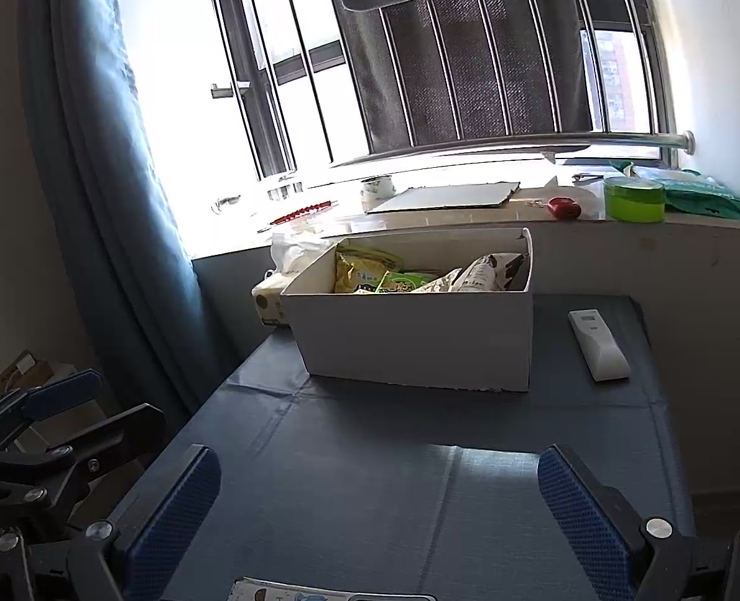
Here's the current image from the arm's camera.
1. Measure the straight-line distance from the spot at pixel (400, 41) to the green tub located at (632, 197). Use centimeters. Leave out the unit.
70.8
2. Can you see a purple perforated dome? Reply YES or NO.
NO.
3. How much distance separates the camera from the spot at pixel (152, 273)? Use centimeters. Leave out the unit.
67.6
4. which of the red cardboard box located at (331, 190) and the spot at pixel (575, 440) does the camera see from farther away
No red cardboard box in view.
5. From the camera's viewpoint, is the white cardboard box located at (415, 338) closer in than the spot at pixel (528, 422)? Reply YES or NO.
NO.
6. Locate a white remote and estimate the distance from the camera (centimeters).
(598, 344), 37.1 centimeters
